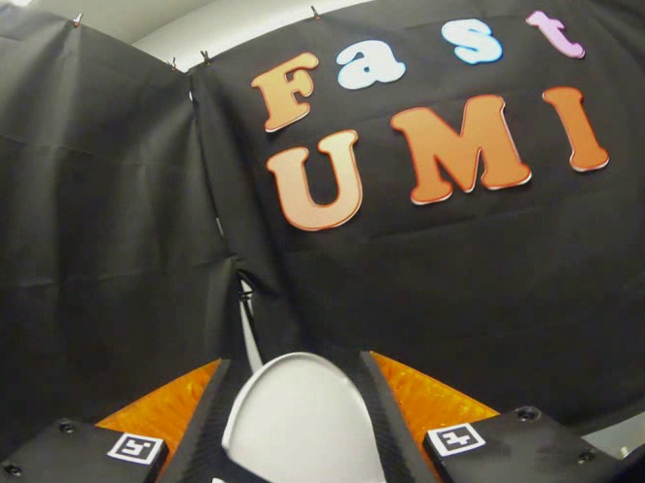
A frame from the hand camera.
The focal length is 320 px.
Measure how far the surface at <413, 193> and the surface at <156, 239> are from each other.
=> 84.6 centimeters
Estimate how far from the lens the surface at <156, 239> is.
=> 94.7 centimeters
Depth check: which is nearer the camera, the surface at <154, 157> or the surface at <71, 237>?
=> the surface at <71, 237>
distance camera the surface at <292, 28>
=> 109.2 centimeters
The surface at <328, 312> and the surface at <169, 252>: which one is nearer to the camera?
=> the surface at <169, 252>
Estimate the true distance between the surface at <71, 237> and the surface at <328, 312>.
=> 90.1 centimeters
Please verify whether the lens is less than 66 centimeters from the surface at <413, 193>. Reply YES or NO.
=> NO
